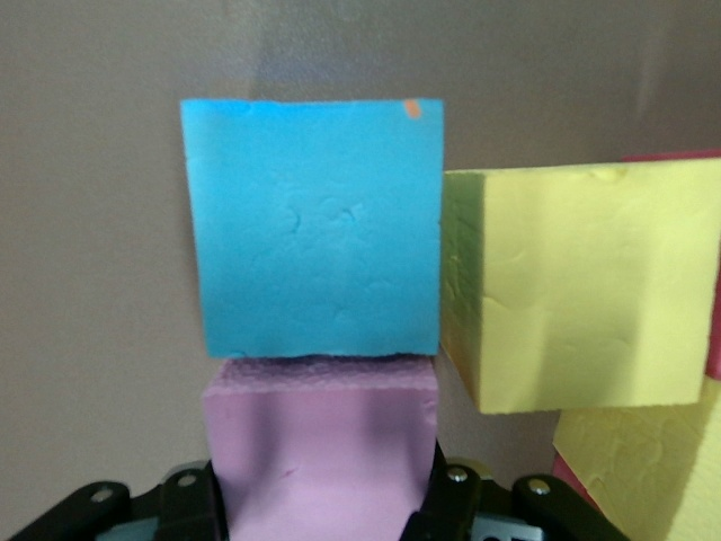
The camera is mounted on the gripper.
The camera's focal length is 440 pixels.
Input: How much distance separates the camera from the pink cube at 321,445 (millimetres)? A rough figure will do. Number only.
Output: 108
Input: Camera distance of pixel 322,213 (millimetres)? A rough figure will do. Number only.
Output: 96
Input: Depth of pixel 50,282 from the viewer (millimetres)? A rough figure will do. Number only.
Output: 165
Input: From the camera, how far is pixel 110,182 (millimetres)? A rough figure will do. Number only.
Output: 157
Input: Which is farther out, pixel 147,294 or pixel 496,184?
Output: pixel 147,294
